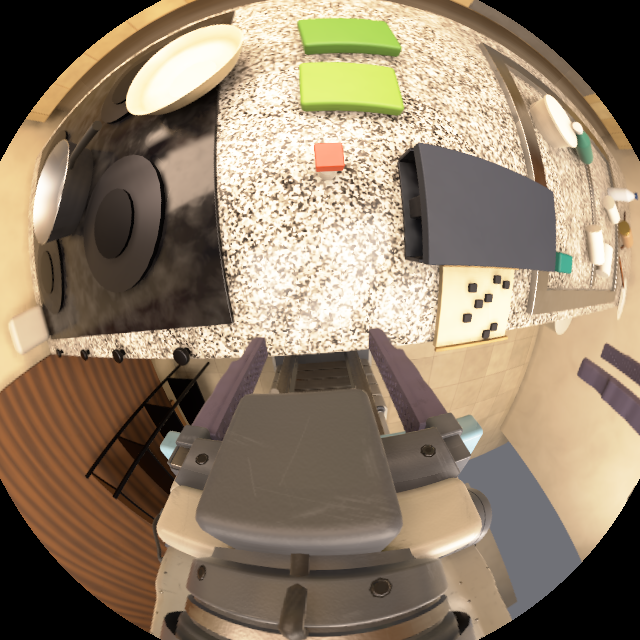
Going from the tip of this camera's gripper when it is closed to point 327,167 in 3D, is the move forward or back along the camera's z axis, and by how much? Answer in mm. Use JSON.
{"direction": "forward", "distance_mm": 40}

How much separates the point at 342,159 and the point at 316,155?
3.1 centimetres

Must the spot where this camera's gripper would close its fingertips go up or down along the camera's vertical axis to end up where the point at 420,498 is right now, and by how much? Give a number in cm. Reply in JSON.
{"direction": "down", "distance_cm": 2.4}

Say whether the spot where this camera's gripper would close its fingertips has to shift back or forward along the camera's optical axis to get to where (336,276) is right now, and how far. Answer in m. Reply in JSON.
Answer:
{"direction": "forward", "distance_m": 0.148}

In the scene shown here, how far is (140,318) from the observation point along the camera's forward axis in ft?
1.070

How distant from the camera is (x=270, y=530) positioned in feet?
0.060

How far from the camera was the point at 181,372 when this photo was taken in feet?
4.782

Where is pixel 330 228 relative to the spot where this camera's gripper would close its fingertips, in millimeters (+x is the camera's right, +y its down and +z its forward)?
(17, -150, 124)

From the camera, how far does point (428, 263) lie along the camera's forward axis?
0.232m

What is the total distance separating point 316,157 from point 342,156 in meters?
0.030

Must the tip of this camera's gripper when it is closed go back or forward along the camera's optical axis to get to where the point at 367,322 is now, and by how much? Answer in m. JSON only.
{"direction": "forward", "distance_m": 0.174}

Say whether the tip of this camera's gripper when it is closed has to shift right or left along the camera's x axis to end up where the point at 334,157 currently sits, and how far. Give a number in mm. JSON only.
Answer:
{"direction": "right", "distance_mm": 19}

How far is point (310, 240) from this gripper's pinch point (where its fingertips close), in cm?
18.7

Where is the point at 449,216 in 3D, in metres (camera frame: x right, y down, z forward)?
(0.159, -0.127, 0.210)

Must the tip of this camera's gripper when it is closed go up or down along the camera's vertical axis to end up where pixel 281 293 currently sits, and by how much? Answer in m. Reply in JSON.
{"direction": "up", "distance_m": 0.058}

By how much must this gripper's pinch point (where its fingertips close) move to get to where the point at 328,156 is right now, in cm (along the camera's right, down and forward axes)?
(1.2, -20.7, 3.2)

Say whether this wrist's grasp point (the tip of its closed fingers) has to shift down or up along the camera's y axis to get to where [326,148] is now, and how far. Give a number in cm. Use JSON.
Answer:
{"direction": "up", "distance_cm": 21.8}

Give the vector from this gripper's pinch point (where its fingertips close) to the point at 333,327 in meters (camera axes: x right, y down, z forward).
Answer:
(0.024, -0.006, 0.176)

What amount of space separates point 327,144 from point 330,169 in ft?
0.108

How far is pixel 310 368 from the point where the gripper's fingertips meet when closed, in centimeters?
96.9
